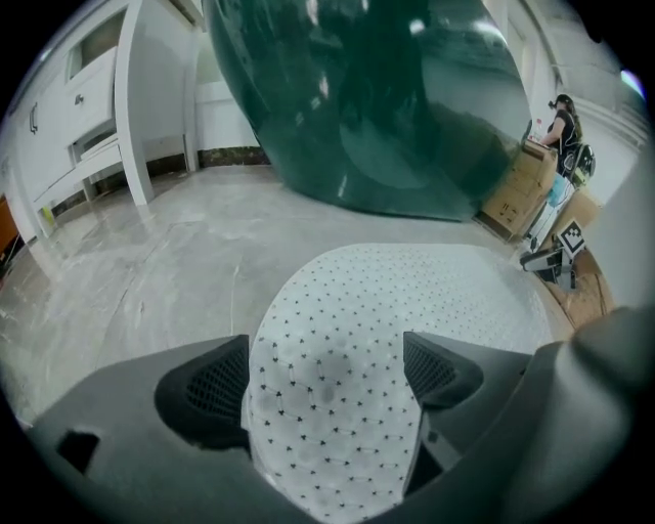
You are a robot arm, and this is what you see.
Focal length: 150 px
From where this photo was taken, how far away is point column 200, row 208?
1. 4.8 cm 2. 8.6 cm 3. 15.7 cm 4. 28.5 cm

4. 28.5 cm

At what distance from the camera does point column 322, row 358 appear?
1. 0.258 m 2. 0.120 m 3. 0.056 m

2. 0.120 m

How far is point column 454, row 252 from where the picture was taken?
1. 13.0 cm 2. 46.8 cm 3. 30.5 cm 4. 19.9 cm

3. 30.5 cm

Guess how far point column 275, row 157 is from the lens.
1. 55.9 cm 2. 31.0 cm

2. 31.0 cm

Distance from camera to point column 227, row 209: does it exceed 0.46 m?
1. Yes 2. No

2. No

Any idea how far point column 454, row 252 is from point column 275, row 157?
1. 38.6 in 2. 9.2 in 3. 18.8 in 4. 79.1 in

3. 18.8 in

